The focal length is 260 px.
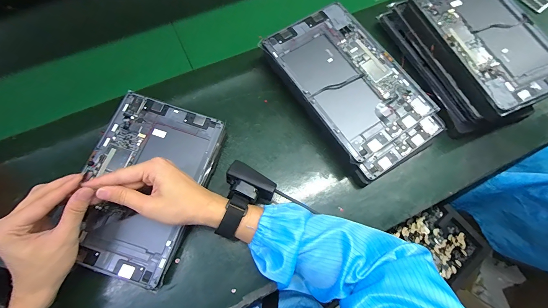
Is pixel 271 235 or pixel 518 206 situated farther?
pixel 518 206

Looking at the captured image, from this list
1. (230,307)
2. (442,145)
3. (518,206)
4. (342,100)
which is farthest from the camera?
(518,206)

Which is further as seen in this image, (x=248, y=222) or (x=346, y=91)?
(x=346, y=91)

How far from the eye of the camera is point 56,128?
0.446m

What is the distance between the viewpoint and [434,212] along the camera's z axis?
0.753 meters

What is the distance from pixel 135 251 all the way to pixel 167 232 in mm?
47

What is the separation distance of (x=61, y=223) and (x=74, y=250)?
4.0 cm

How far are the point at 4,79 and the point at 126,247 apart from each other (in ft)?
1.446

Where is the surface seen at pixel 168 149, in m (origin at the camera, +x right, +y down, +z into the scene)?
(-0.168, -0.006, 0.418)

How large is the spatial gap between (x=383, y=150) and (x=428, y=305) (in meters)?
0.236

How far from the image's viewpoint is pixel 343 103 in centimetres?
41.9

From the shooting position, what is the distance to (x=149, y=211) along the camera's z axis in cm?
31.3

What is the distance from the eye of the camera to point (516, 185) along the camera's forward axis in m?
0.658

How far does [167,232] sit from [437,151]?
0.458 meters

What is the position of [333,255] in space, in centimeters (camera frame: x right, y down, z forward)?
(7.4, 12.7, 32.9)

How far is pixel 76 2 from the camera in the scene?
1.979 feet

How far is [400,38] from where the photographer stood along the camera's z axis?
0.502m

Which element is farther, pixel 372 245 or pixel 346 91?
pixel 346 91

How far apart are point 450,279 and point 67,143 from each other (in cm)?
92.3

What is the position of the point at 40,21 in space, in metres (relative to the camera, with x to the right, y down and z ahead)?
(-0.540, -0.306, 0.611)

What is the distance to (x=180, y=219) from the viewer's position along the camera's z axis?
12.65 inches

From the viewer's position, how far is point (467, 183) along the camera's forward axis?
1.442 feet

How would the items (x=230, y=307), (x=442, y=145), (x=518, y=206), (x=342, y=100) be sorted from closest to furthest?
(x=230, y=307) → (x=342, y=100) → (x=442, y=145) → (x=518, y=206)
